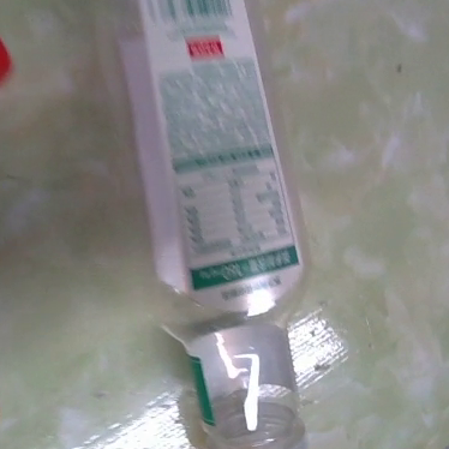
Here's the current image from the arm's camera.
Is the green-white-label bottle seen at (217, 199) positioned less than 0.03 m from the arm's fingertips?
nope
